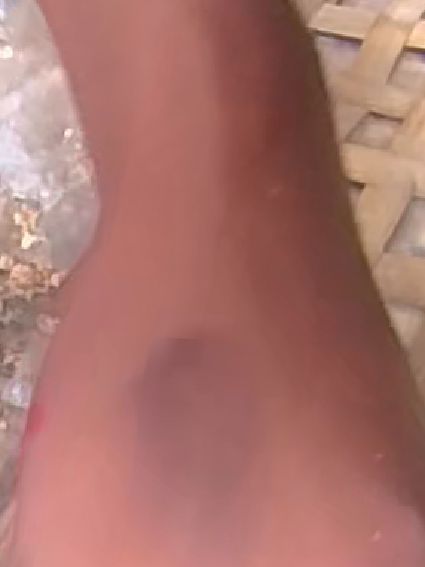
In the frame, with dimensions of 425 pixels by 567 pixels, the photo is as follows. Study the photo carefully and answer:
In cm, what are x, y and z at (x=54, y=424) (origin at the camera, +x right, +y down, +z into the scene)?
(-2.1, 1.9, 13.8)

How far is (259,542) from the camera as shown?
13.1 centimetres

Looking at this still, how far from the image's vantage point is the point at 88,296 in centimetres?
14.2

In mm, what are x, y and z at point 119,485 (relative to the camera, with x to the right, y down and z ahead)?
(-12, 27, 134)

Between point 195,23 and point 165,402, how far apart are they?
0.05 metres

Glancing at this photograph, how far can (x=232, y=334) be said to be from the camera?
135 mm

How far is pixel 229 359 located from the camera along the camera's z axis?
0.13 m

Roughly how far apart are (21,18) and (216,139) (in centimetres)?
62.5

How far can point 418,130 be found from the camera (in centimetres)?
61.6

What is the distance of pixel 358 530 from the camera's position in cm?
13.4

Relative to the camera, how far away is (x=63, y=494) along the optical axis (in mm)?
136

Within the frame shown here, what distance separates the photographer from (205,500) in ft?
0.43

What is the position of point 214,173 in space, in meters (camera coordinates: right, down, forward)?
(0.001, -0.015, 0.145)

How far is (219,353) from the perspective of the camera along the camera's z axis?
0.13 metres
